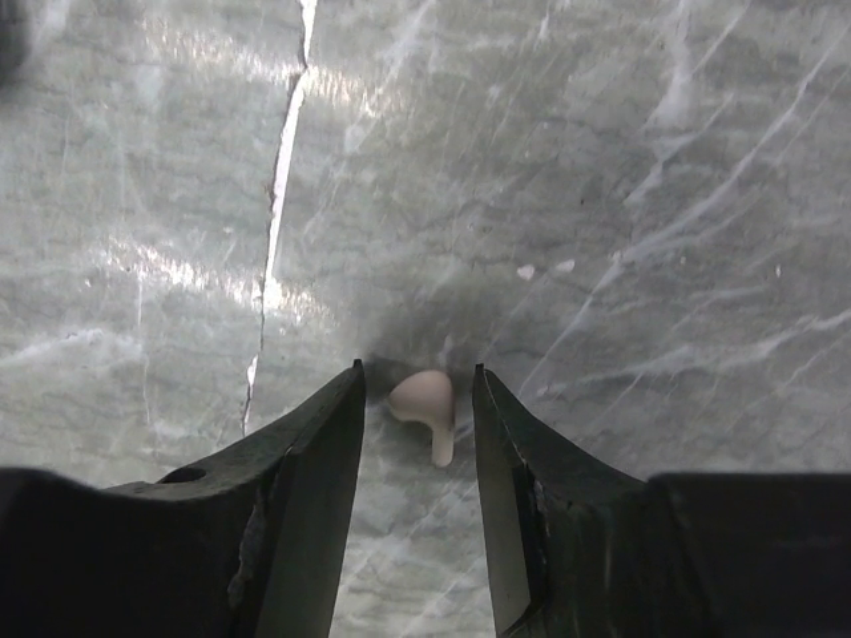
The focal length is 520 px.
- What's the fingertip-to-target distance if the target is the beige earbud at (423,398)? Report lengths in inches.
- Approx. 0.2 in
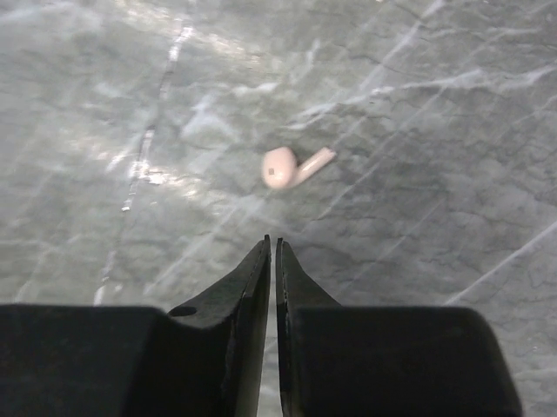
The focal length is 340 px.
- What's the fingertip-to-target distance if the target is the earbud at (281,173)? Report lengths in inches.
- Approx. 1.3 in
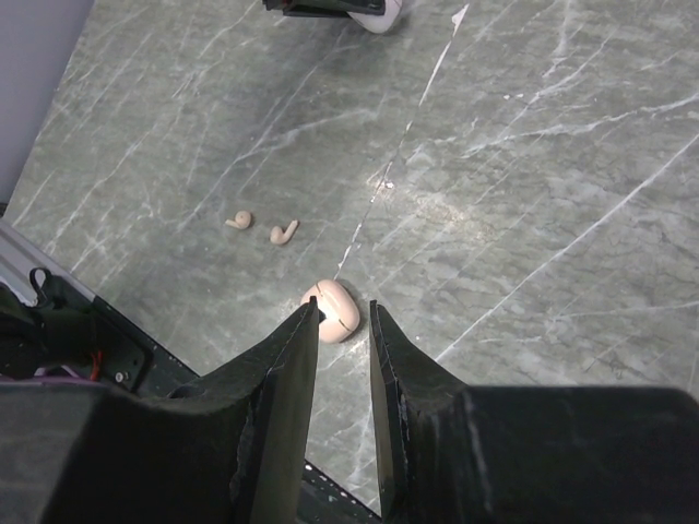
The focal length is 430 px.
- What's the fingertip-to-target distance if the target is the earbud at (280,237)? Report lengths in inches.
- Approx. 10.8 in
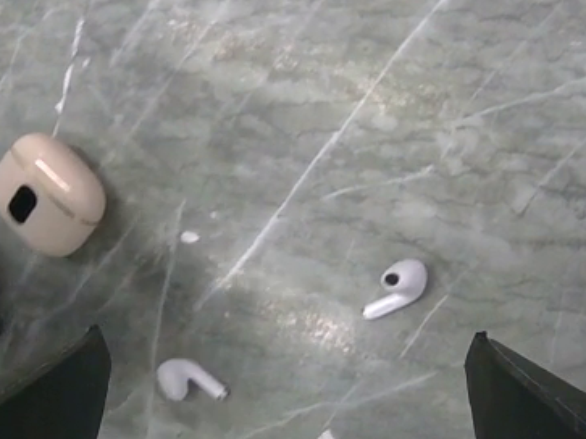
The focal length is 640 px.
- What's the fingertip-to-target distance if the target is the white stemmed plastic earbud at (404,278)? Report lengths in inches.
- Approx. 3.9 in
